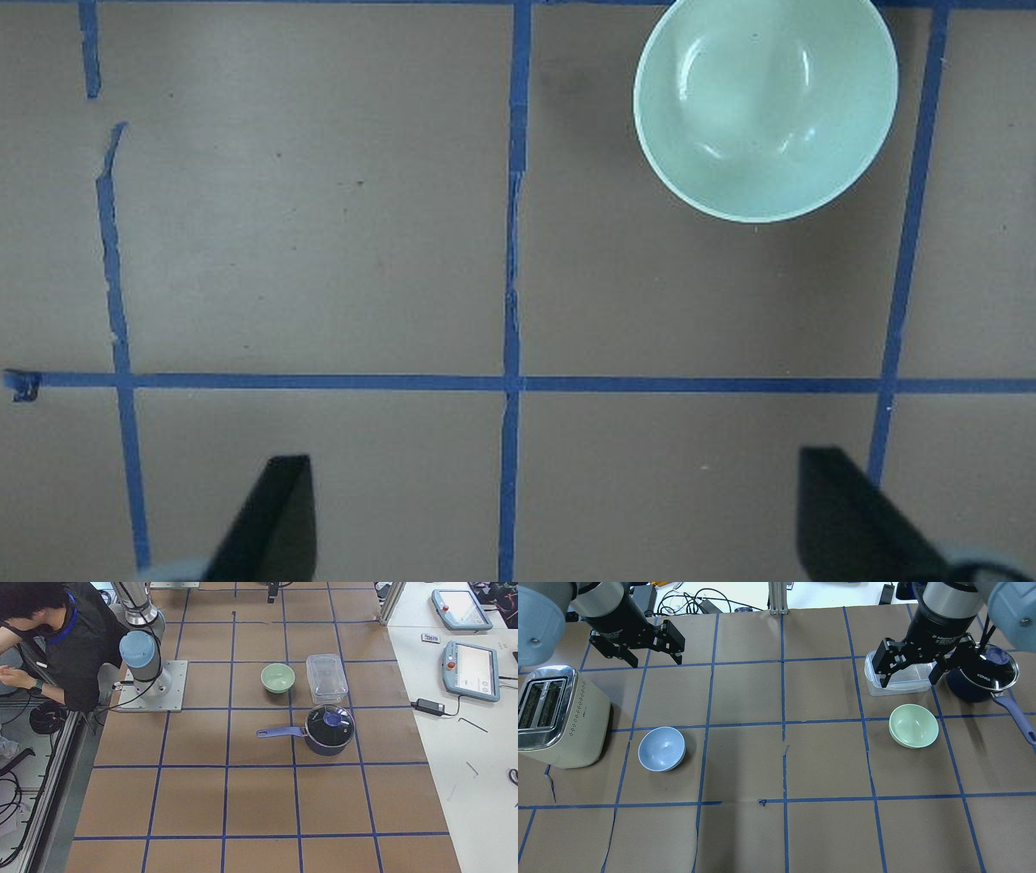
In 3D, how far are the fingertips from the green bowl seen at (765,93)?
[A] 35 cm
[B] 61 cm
[A] 35 cm
